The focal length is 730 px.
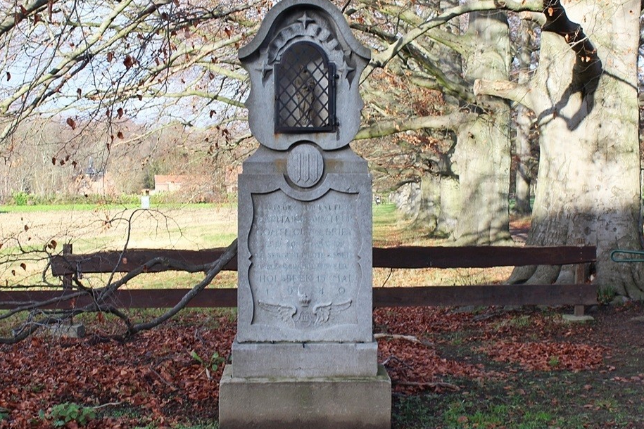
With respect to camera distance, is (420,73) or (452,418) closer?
(452,418)

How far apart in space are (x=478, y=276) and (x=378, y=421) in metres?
11.4

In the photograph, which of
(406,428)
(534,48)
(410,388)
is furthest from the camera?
(534,48)

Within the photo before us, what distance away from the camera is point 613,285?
10.3 m

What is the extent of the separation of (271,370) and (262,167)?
157 cm

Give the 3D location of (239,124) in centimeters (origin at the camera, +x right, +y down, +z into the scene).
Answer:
(-245, -269, 2174)

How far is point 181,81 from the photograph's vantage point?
12947mm

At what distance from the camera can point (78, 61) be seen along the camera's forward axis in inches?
312

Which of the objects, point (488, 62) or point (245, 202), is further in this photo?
point (488, 62)

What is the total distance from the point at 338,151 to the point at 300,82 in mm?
612

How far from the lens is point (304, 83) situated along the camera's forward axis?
5.67 meters

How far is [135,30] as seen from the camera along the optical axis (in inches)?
391

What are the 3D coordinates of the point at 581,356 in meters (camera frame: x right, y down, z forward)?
(2.81, 1.55, 7.97)

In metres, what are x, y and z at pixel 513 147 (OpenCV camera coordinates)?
(9.88, -3.47, 37.92)

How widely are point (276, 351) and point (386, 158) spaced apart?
22116 mm

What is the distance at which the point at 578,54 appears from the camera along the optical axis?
31.4ft

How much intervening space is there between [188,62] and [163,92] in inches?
145

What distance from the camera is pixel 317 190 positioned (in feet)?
18.5

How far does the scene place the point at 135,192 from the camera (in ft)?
81.8

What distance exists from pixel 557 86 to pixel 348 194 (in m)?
6.45

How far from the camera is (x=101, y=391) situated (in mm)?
6606

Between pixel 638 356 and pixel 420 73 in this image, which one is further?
pixel 420 73

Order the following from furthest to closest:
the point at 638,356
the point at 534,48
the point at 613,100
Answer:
the point at 534,48
the point at 613,100
the point at 638,356
